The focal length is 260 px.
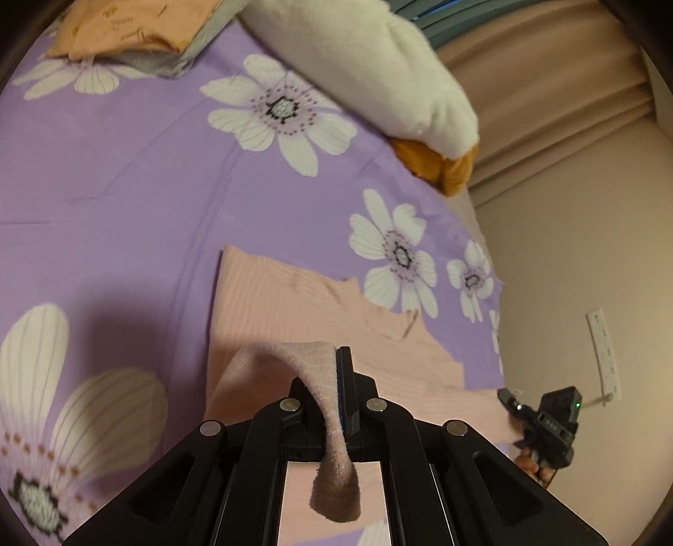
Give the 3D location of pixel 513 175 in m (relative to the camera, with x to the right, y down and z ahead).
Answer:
(1.055, -0.668, 1.163)

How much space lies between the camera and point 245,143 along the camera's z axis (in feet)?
0.844

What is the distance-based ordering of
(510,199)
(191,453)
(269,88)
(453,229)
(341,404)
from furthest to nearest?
(510,199)
(453,229)
(269,88)
(341,404)
(191,453)

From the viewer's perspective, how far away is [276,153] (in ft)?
0.958

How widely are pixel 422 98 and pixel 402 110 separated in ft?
0.139

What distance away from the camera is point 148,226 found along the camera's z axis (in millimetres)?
154

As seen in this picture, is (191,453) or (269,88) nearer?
(191,453)

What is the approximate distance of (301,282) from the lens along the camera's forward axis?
238mm

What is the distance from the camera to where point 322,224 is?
1.001 feet

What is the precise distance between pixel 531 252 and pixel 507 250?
0.145m

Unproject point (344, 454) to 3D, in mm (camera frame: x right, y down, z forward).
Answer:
(3, 51, 68)

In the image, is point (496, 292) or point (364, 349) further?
point (496, 292)

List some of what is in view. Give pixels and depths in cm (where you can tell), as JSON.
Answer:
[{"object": "purple flowered bedspread", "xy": [125, 189], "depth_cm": 14.5}, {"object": "wall", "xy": [589, 251]}, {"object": "pink ribbed knit garment", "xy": [294, 306], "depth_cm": 22.0}]

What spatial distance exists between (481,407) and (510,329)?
99.4 centimetres

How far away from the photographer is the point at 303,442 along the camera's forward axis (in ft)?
0.231

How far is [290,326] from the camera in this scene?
0.686 feet

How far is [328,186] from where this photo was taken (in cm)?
34.4

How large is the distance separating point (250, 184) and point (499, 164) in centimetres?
148.4
